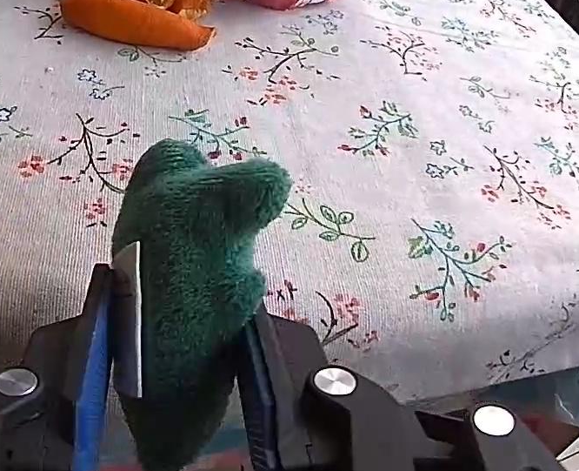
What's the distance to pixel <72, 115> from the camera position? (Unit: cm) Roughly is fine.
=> 20
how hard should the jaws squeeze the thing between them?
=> gently, just enough to stop it slipping
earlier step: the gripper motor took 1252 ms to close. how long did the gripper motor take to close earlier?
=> it took 1252 ms to close.
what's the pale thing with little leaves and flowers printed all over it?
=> a tablecloth
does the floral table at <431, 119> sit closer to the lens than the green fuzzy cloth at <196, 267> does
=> No.
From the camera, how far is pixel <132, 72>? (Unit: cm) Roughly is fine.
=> 23
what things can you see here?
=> fuzzy green plush thing, orange item, floral tablecloth, black gripper
